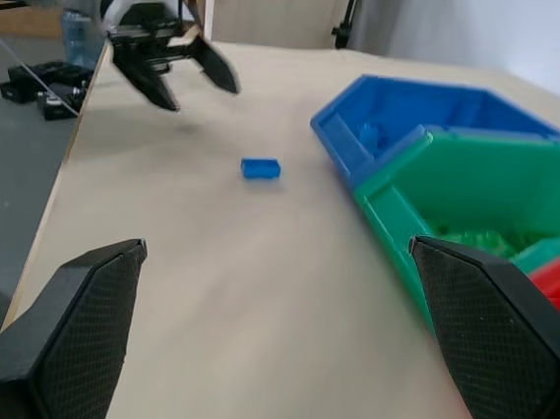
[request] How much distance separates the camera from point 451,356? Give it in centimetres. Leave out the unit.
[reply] 9
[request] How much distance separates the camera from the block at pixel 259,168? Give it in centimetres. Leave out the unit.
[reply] 31
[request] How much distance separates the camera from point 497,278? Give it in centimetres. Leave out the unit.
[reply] 7
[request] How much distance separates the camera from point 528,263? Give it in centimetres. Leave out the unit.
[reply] 18
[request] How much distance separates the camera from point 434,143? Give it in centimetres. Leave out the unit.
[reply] 25
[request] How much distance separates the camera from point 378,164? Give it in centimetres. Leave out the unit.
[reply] 27
